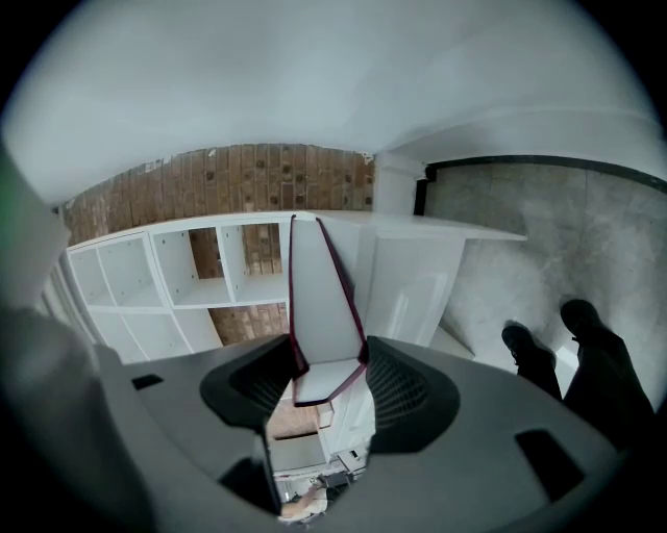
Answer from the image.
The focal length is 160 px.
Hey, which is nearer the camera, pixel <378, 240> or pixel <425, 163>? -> Pixel <378, 240>.
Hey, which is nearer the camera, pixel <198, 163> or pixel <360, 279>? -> Pixel <360, 279>.
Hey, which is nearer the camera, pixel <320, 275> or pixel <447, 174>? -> Pixel <320, 275>.
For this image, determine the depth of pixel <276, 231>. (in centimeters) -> 73.1 centimetres.
